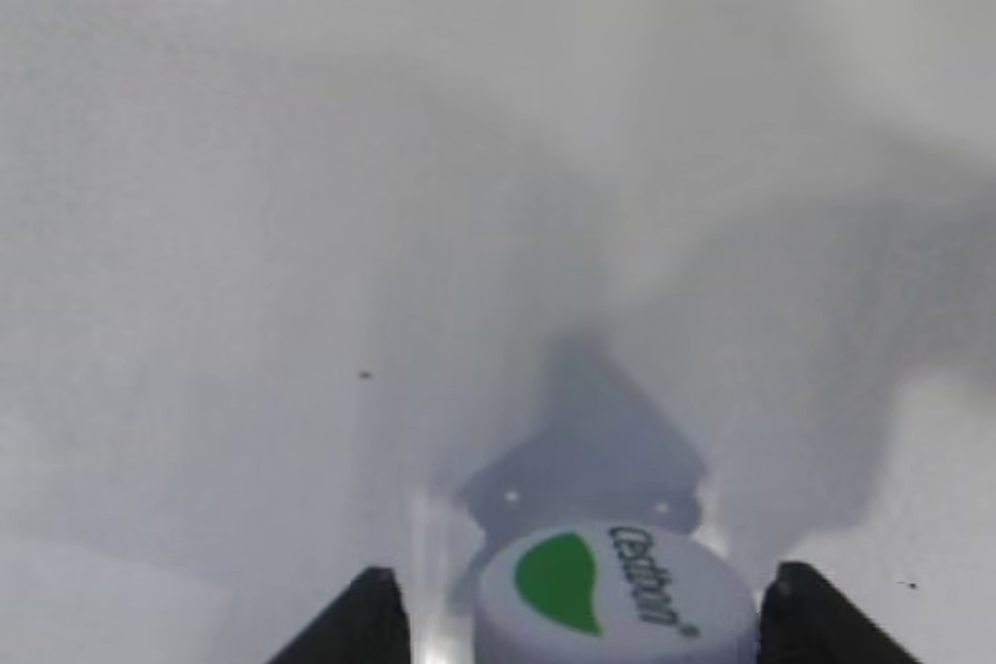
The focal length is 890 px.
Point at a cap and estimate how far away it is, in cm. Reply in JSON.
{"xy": [613, 628], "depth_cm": 9.2}
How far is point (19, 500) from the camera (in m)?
0.126
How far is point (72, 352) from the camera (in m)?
0.119
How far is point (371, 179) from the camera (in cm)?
11.3
